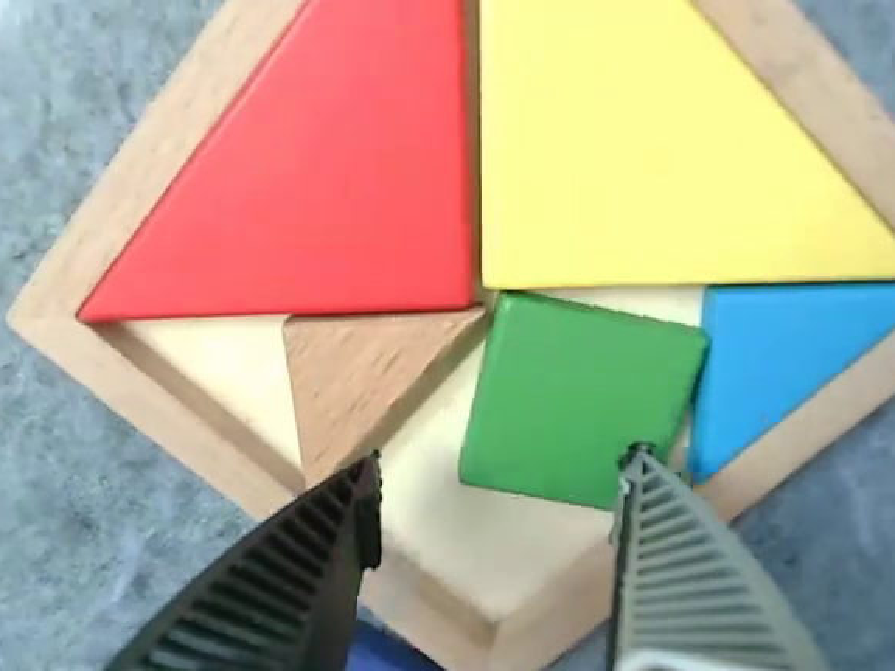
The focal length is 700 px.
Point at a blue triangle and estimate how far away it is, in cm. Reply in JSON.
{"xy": [783, 365], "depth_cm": 12.9}
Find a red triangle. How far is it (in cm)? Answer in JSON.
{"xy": [327, 171], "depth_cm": 12.3}
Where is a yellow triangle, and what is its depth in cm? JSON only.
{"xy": [653, 139], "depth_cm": 11.8}
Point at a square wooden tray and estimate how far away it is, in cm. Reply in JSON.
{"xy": [55, 314], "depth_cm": 13.8}
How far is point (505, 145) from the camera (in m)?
0.120
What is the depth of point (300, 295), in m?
0.131
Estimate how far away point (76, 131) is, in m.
0.132
